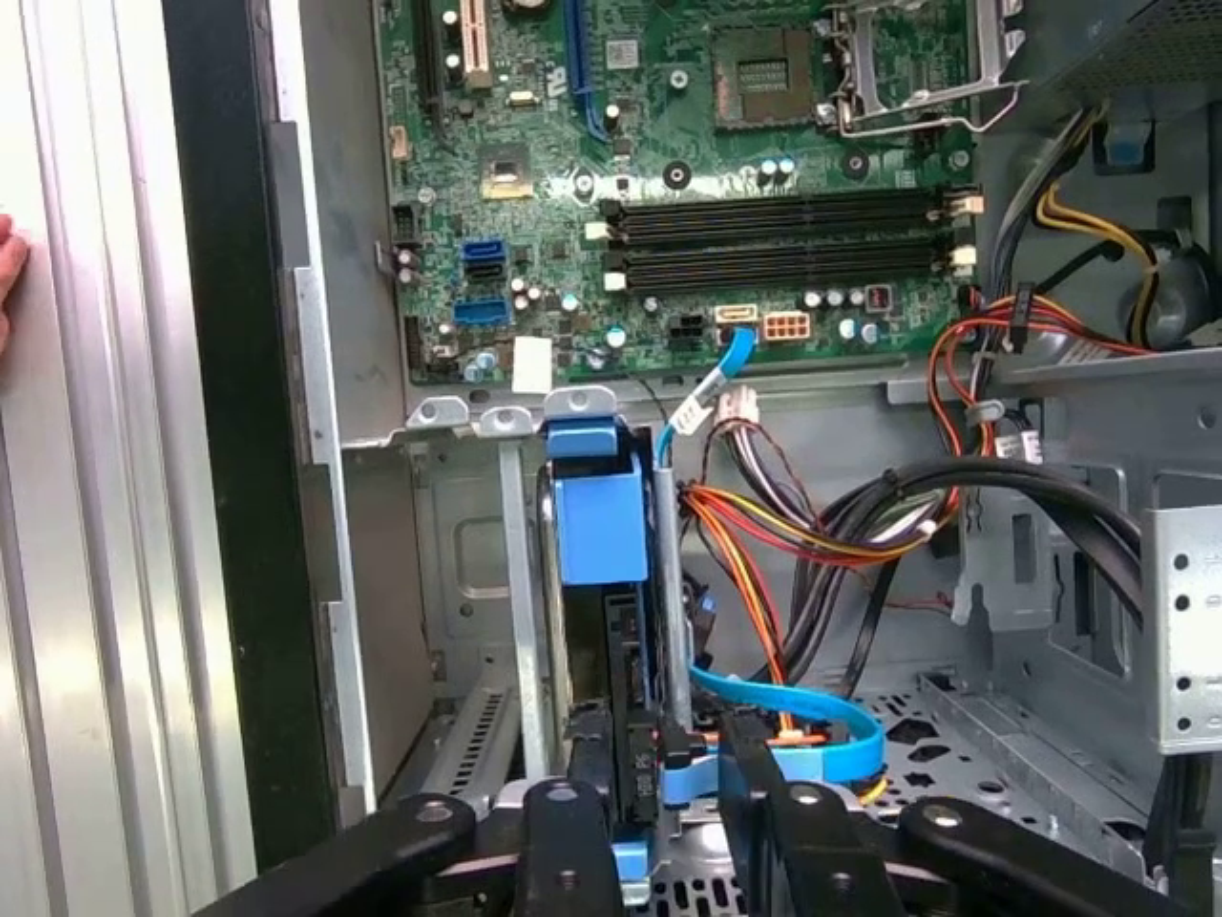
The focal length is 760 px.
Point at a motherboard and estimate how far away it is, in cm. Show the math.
Location: (631, 180)
Opposite edges: (390, 195), (976, 195)
Span in the image = 976 − 390 = 586 px
Real span ≈ 24.5 cm
Depth = focal length × real span ÷ span in the image = 760 × 24.5 ÷ 586 = 31.8 cm
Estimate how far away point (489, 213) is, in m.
0.323
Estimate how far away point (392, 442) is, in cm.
19.0
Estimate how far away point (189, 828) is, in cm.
35.4
